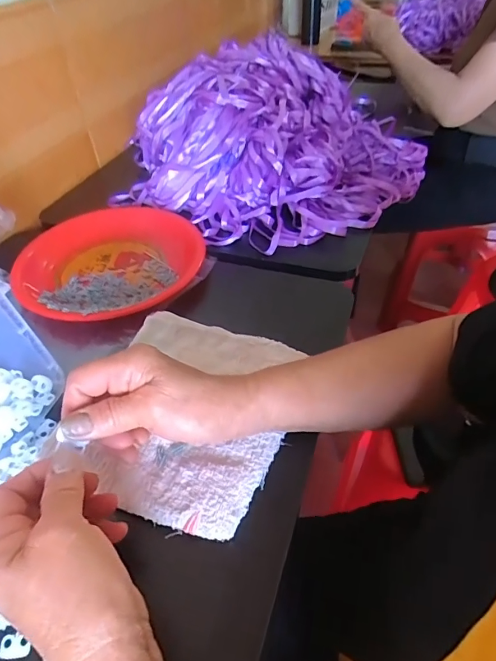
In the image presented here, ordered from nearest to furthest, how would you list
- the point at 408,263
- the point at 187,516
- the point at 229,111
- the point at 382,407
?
the point at 187,516, the point at 382,407, the point at 229,111, the point at 408,263

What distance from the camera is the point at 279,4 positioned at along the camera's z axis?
1.388m

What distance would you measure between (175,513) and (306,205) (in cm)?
47.2

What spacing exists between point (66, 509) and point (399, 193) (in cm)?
63.7

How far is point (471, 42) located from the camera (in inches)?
45.83

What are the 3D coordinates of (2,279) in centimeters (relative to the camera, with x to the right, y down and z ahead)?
(-30.3, -6.3, 54.0)

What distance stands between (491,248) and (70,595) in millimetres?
1394

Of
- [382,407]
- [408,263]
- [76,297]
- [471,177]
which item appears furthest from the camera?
[408,263]

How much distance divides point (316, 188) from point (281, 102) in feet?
0.431

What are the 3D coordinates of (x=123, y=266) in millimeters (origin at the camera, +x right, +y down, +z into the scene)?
(-160, -83, 563)

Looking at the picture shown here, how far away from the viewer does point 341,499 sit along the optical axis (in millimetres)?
688

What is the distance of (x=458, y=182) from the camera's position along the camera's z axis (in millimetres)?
1104

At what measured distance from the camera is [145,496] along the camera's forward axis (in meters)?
0.330

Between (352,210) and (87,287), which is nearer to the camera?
(87,287)

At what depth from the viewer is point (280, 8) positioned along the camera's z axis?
1.412m

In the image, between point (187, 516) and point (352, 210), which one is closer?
point (187, 516)

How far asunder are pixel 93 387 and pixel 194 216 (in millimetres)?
398

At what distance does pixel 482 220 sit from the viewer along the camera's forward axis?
1214mm

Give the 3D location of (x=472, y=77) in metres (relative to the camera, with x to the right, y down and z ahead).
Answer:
(0.447, -0.503, 0.871)

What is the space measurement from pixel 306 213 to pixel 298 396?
13.68 inches

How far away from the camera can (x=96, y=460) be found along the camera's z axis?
1.136 ft

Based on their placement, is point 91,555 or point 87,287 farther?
point 87,287

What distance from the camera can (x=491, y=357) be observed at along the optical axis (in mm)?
340
